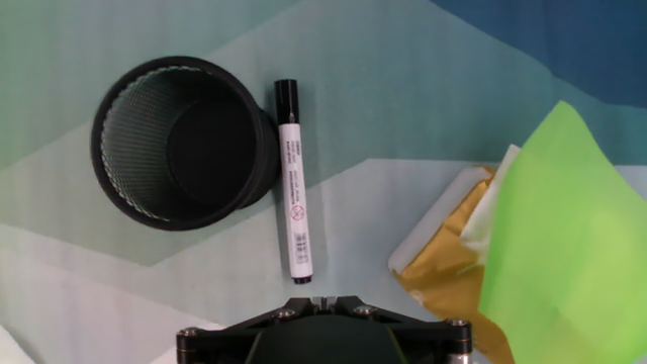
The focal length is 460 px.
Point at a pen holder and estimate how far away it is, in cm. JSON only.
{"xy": [132, 82], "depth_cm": 23.7}
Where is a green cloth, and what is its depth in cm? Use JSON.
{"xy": [547, 243], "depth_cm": 26.2}
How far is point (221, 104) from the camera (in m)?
0.33
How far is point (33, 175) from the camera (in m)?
0.33
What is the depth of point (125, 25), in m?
0.33
